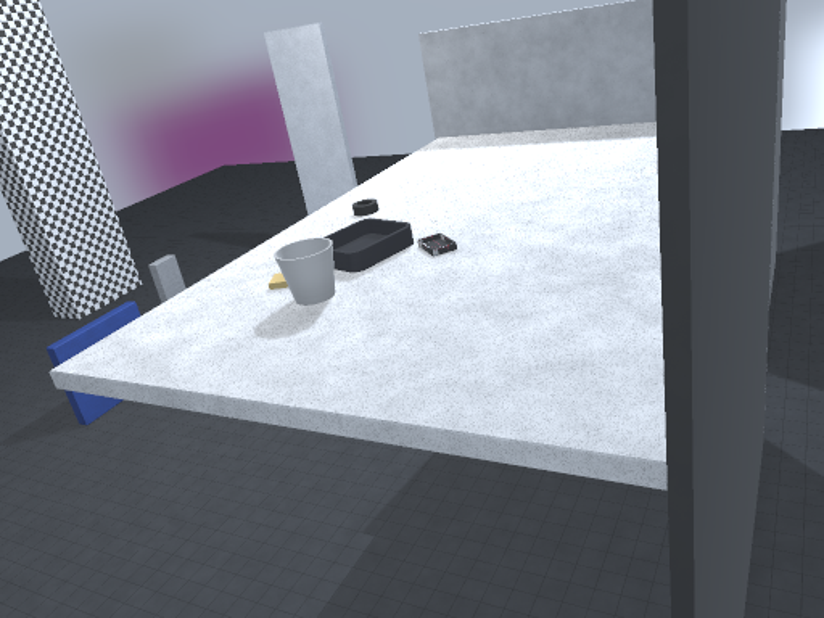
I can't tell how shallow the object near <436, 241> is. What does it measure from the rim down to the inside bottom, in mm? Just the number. 9
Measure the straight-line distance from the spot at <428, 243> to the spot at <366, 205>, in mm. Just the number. 269
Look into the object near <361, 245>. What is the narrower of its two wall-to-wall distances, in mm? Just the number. 109
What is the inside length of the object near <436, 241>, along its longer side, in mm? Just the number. 63
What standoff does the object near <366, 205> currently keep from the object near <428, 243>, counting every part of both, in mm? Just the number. 249
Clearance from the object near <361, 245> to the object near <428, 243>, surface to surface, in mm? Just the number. 14
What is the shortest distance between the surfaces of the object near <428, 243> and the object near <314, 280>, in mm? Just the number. 166
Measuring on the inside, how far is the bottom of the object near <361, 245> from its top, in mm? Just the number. 26
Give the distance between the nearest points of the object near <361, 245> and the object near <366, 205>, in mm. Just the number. 134
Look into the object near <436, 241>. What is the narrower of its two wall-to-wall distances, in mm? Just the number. 38
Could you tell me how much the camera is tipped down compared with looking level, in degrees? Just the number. 24
